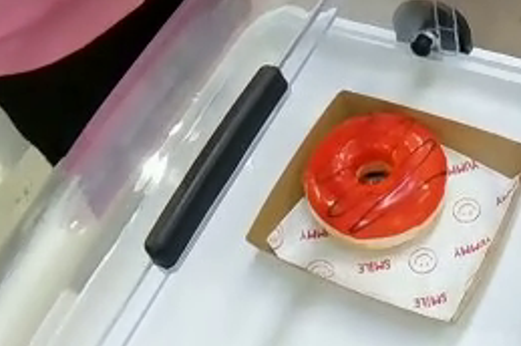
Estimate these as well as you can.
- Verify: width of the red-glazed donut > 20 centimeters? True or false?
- False
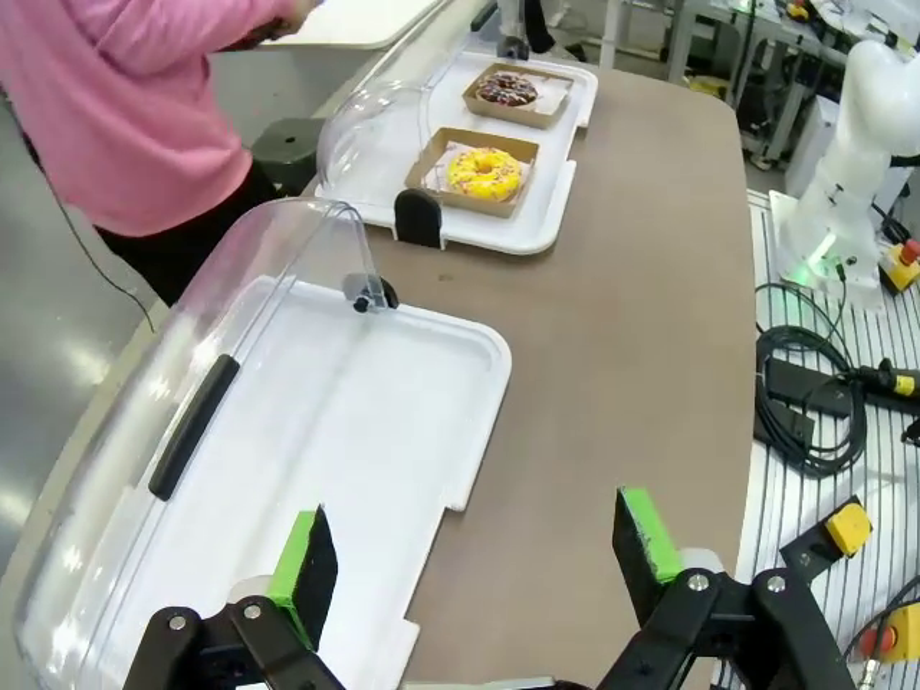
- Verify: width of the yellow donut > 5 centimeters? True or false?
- True
